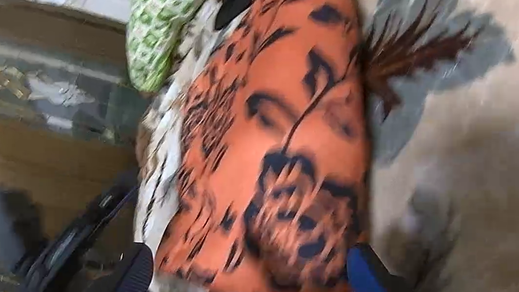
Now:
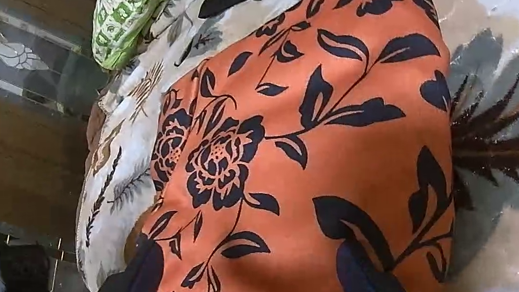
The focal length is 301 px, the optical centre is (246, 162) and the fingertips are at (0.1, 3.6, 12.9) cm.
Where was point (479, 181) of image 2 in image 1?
[406, 82]
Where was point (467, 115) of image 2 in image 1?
[392, 40]
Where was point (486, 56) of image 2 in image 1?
out of view
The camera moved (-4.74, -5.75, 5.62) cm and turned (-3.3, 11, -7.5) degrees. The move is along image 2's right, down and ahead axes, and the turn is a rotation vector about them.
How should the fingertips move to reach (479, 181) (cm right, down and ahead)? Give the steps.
Match in image 1: (406, 82)
Lens distortion: too large to triangulate
Depth by eye ≈ 12.0 cm
Right of the camera ≈ 11.9 cm
Down from the camera ≈ 1.0 cm
Offset = (right, down, depth) - fingertips = (11.9, 1.0, 12.0) - (0.1, 3.6, 12.9) = (11.8, -2.6, -0.9) cm
If I closed now, would that point be between the fingertips? no
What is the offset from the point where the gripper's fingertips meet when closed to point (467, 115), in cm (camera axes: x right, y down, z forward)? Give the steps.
Match in image 1: (392, 40)
Lens distortion: too large to triangulate
Depth by eye ≈ 13.4 cm
Right of the camera ≈ 12.4 cm
Down from the camera ≈ -2.6 cm
Offset = (right, down, depth) - fingertips = (12.4, -2.6, 13.4) - (0.1, 3.6, 12.9) = (12.3, -6.2, 0.5) cm
If I closed now, would that point be between the fingertips? no
